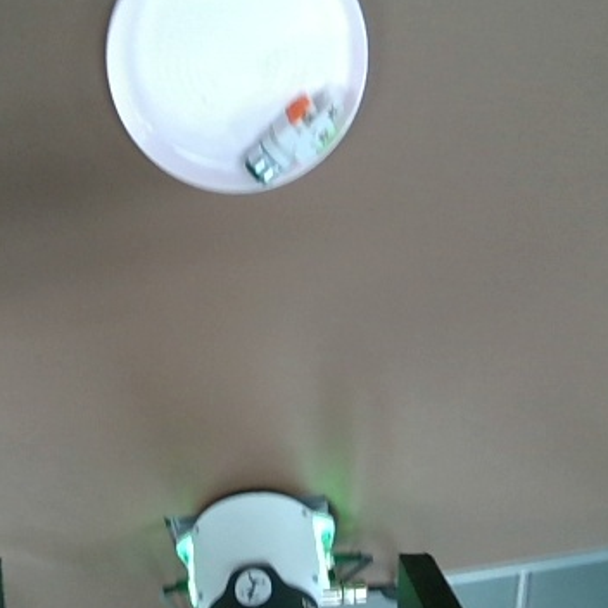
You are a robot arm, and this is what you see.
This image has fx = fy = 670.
TCP correction for the round white plate @ (235, 19) (cm; use signs: + is right and up): 0.7, 23.7
the round white plate @ (235, 19) forward offset from the gripper tips along the gripper's axis (cm): 33.6
